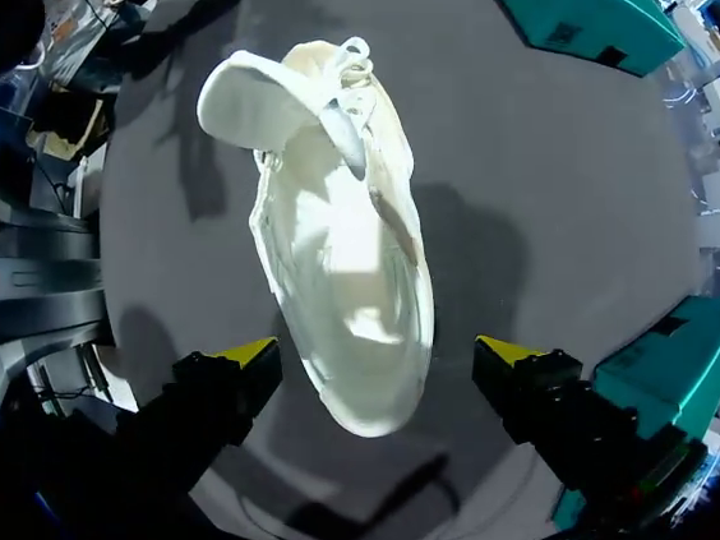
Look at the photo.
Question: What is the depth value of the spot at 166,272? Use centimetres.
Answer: The spot at 166,272 sits about 24.1 cm away.

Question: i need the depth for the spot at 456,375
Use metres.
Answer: Around 0.225 m.

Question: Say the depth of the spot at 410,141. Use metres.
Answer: That's 0.216 m.

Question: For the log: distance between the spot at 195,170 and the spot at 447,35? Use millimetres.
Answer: I'd say 313 mm.

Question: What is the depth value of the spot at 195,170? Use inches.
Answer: That's 9.1 in.

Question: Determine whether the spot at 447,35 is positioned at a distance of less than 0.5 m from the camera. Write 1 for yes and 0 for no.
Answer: 1

